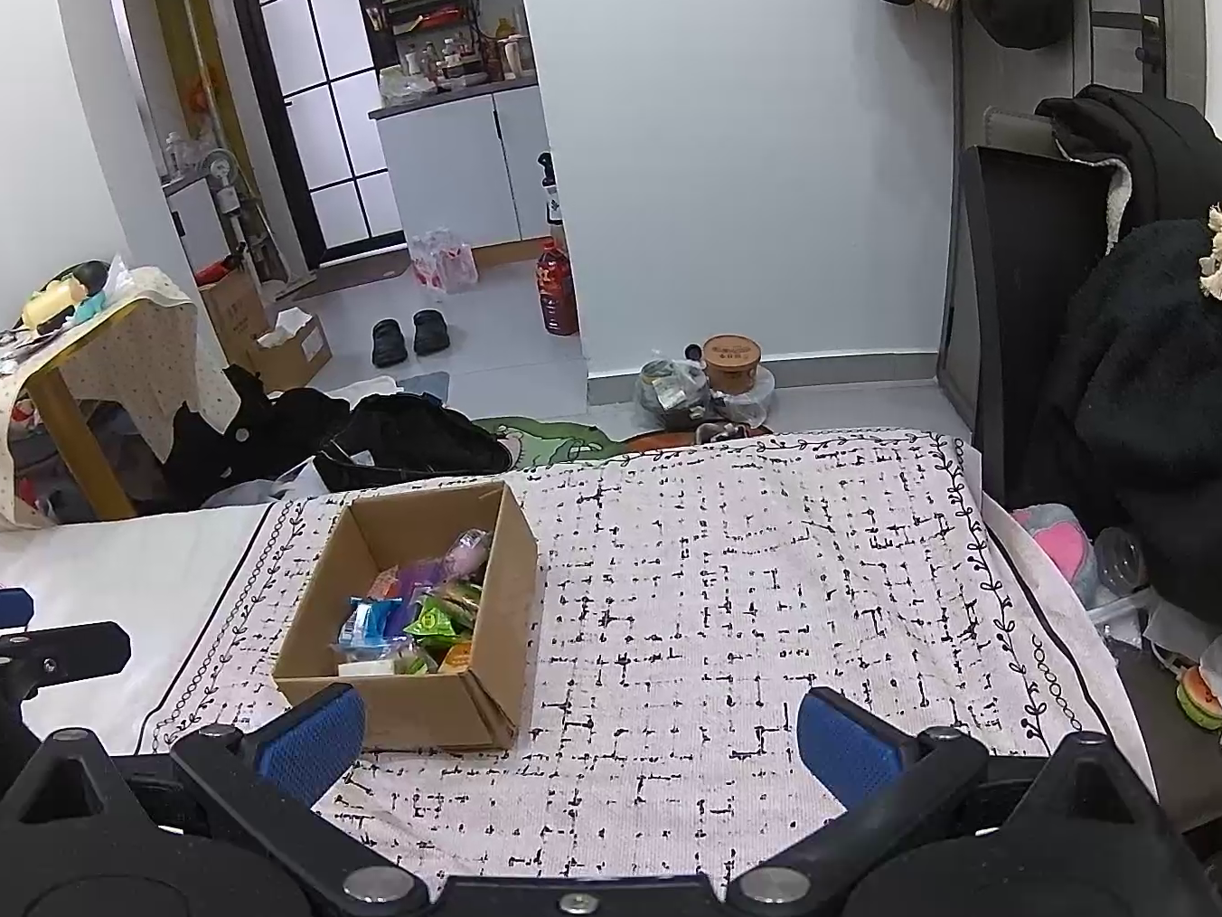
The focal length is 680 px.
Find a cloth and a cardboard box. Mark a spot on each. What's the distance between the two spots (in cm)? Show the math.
Cloth: pixel (150, 362), depth ≈ 113.4 cm
Cardboard box: pixel (471, 708), depth ≈ 42.9 cm
Offset across the image ≈ 91.9 cm
Depth offset = 113.4 - 42.9 = 70.5 cm
Distance = √(offset across the image² + depth offset²) = √(91.9² + 70.5²) = 115.8 cm
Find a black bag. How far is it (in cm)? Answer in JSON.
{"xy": [390, 439], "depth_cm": 133.9}
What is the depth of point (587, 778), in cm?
43.3
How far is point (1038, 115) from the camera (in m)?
0.484
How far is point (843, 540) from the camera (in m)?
0.556
